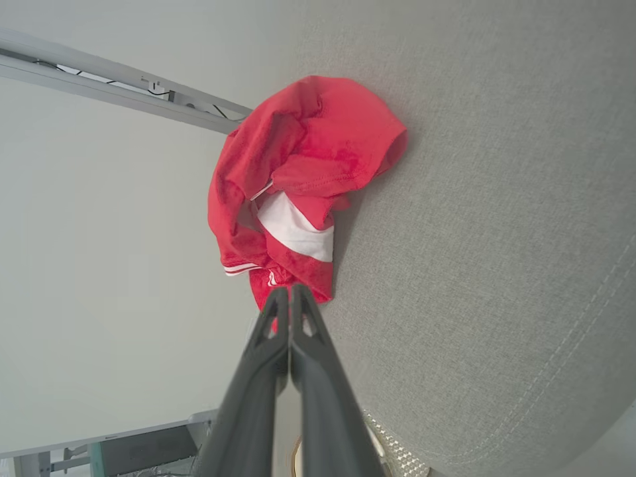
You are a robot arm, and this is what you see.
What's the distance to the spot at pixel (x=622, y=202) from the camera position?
Its depth is about 16.4 cm.

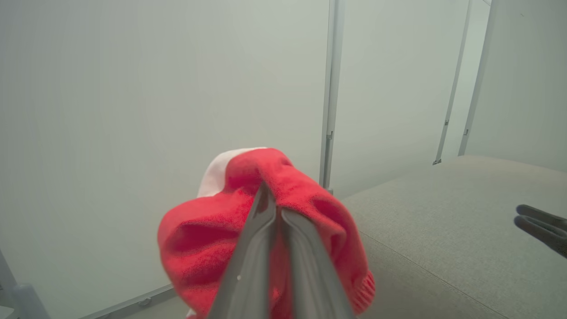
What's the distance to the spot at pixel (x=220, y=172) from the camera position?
Its depth is about 11.4 cm.

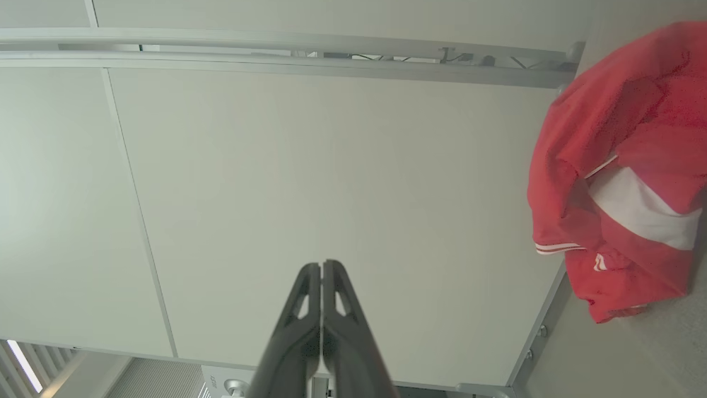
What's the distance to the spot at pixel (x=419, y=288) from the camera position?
Its depth is about 98.1 cm.

